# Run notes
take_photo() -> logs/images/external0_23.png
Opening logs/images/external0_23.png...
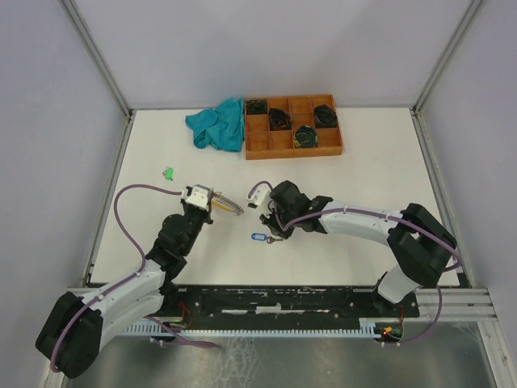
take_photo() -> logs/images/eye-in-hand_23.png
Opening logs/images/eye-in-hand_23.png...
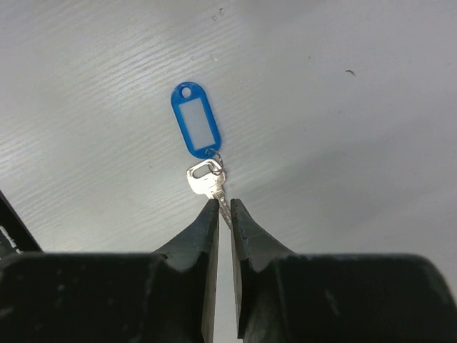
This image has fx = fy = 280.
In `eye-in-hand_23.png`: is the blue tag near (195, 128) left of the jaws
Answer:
Yes
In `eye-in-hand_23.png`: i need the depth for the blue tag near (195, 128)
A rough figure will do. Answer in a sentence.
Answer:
Its depth is about 7 inches.
